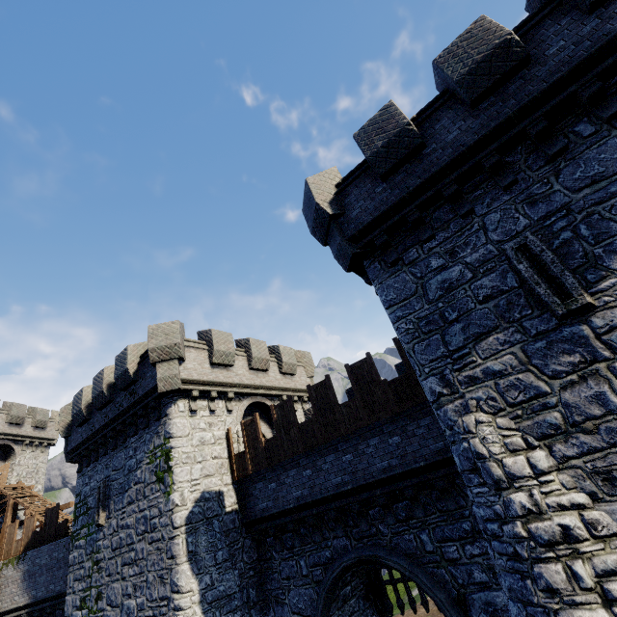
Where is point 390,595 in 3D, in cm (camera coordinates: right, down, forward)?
(740, 2574, 2769)

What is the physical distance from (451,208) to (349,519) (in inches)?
408

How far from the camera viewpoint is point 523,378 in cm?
597

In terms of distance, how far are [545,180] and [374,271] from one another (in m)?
4.17

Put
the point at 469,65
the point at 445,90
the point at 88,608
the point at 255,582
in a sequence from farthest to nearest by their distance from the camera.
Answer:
1. the point at 88,608
2. the point at 255,582
3. the point at 445,90
4. the point at 469,65

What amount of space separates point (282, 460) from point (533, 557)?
28.1 feet

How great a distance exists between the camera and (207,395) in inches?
577

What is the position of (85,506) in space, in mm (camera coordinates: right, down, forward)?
(-11281, 10014, 15594)

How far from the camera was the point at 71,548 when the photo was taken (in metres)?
15.4

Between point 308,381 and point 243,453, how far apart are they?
8219 mm

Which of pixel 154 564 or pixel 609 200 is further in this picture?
pixel 154 564

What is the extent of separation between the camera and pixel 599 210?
5898mm

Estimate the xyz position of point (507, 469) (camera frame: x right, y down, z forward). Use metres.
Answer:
(3.59, 2.90, 5.57)

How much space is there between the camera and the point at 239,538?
1232 centimetres

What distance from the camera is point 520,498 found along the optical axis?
5.35m

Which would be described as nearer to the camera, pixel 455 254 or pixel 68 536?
pixel 455 254

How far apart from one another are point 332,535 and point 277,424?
4.24 meters

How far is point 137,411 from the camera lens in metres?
14.0

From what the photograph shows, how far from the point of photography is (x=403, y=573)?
903 cm

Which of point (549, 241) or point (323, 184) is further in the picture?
point (323, 184)

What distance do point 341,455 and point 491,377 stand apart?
642 centimetres

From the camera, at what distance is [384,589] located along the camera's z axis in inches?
473

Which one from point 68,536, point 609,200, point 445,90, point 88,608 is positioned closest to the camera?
point 609,200
